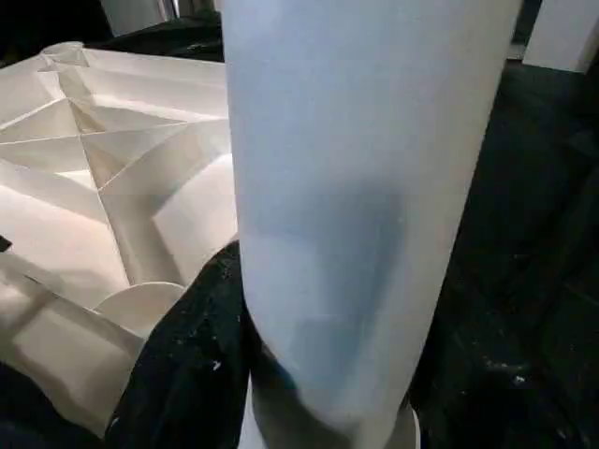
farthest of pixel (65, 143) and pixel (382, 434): pixel (65, 143)
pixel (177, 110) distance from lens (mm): 429
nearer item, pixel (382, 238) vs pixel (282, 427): pixel (382, 238)
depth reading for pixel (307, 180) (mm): 51
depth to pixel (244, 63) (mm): 49
